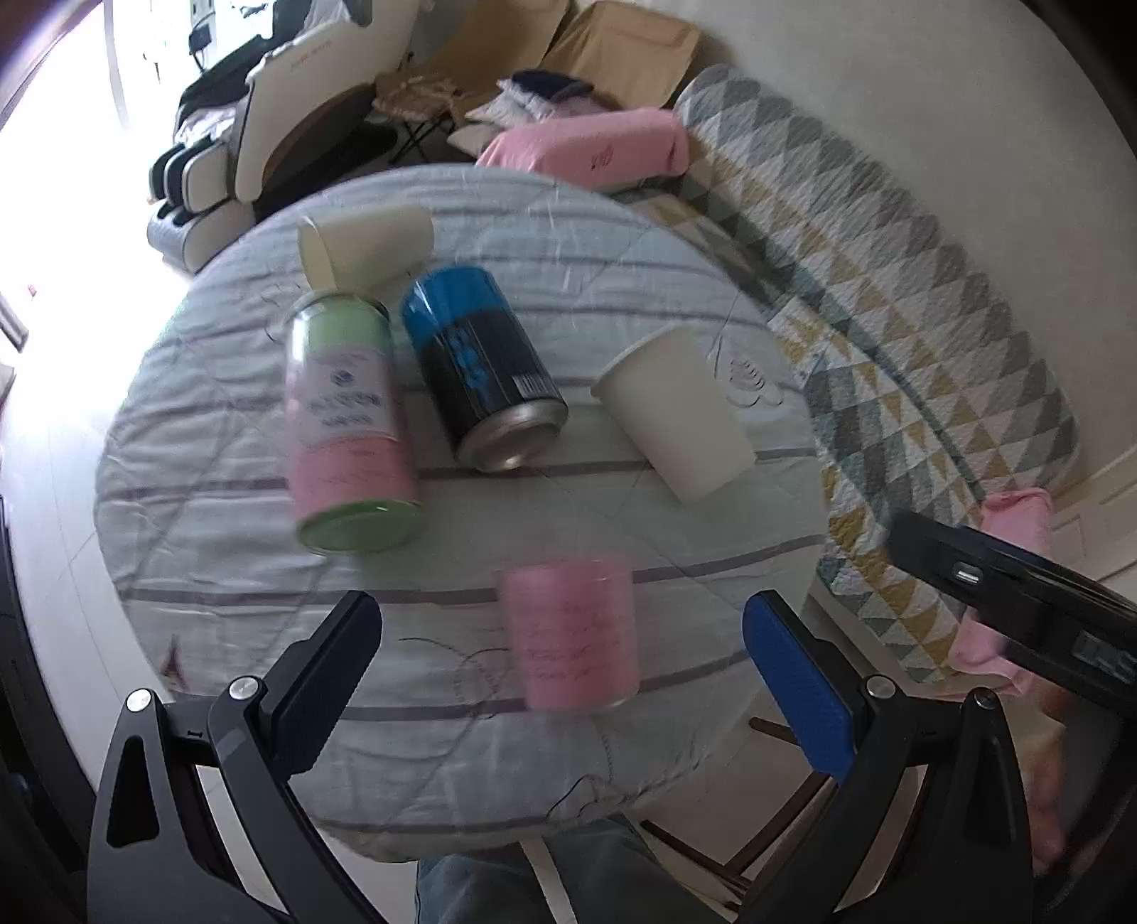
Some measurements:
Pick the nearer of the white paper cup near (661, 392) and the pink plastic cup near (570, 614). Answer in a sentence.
The nearer one is the pink plastic cup.
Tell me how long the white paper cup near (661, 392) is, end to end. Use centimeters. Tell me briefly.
around 9.2 centimetres
